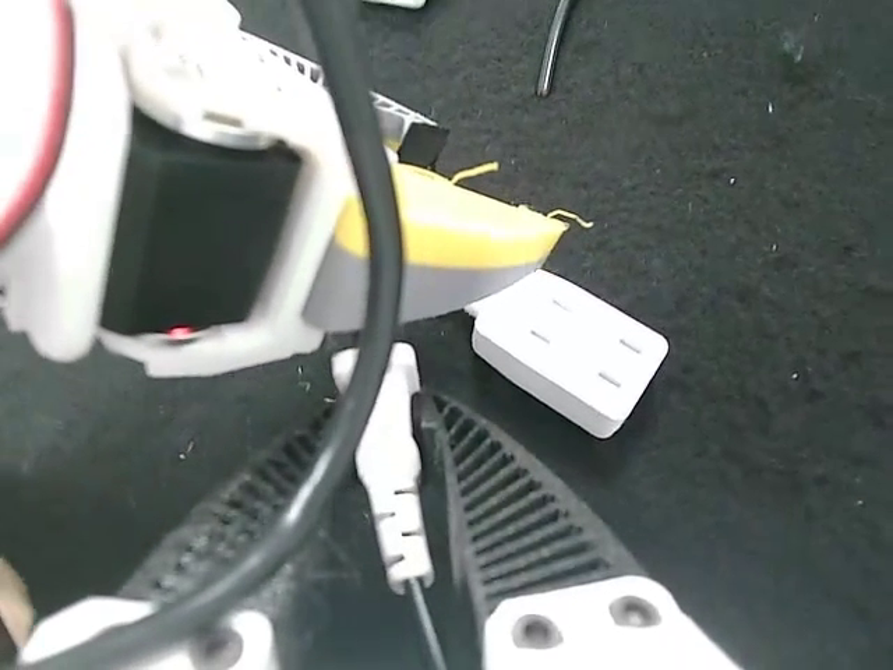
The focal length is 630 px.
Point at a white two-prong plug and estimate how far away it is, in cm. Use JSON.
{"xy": [392, 482], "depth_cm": 11.5}
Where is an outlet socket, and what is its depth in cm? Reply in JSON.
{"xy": [571, 351], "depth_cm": 16.9}
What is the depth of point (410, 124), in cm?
15.2
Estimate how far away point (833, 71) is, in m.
0.242
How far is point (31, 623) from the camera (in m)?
0.160
